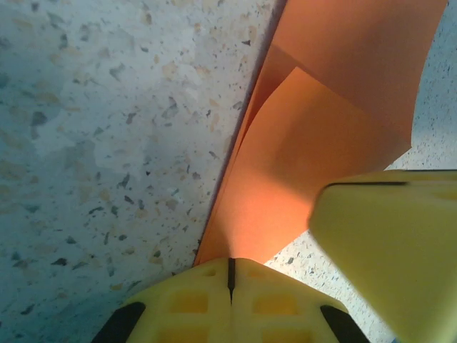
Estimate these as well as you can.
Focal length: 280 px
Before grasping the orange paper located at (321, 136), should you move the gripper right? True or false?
true
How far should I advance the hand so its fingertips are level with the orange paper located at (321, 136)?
Around 0.029 m to go.
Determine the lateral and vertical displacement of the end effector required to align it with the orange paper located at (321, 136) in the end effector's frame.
The gripper should go 0.032 m right and 0.038 m up.
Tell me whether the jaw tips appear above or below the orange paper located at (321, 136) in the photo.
In the photo, the jaw tips are below the orange paper located at (321, 136).
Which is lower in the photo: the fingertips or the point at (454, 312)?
The point at (454, 312) is lower in the photo.
